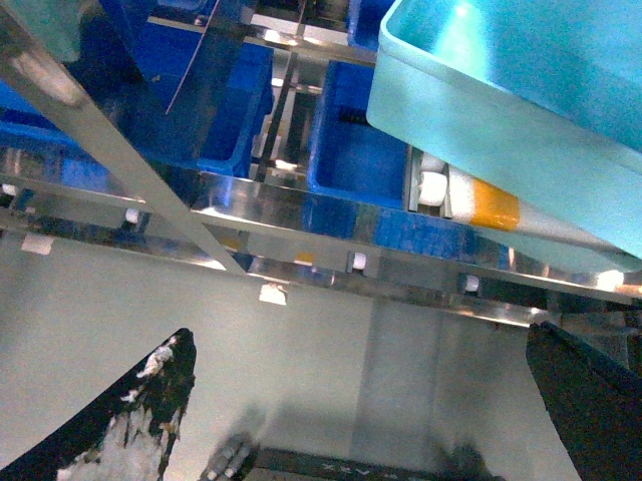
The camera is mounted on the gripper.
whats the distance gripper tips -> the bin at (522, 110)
The gap is 23.0 cm.
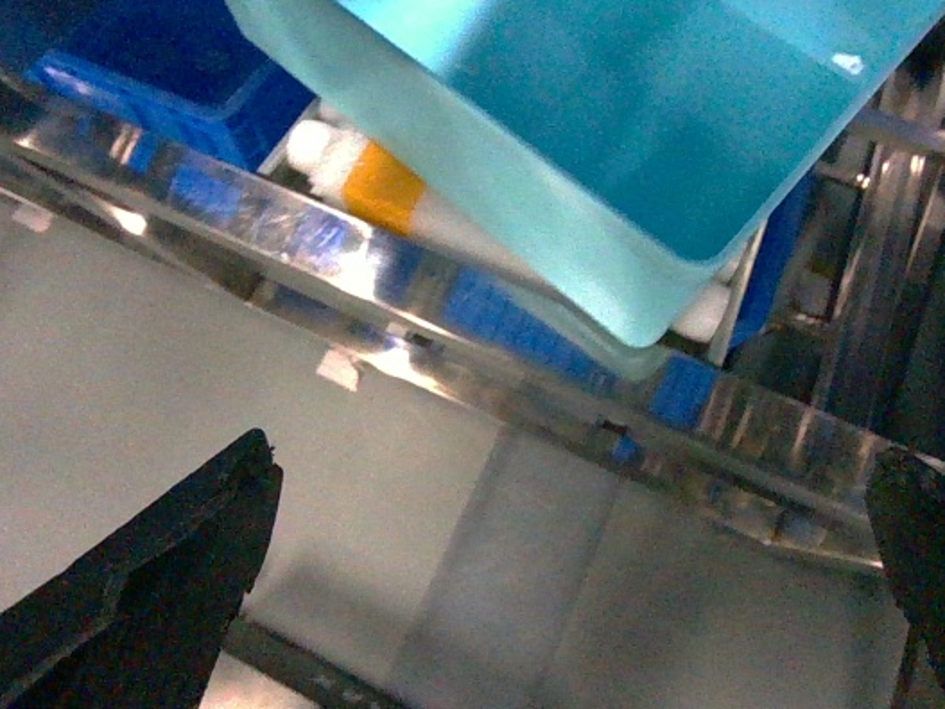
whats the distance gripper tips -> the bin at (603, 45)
The gap is 37.4 cm.
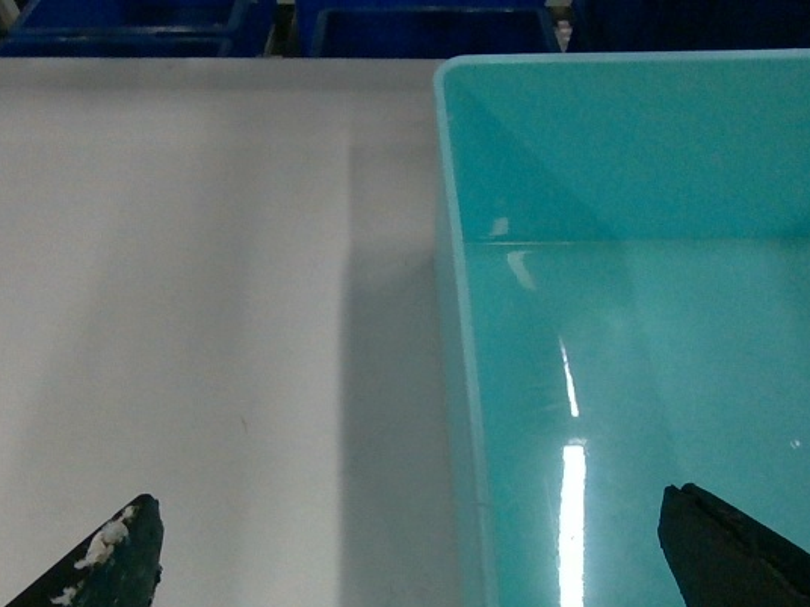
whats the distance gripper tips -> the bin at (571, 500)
The gap is 16.8 cm.
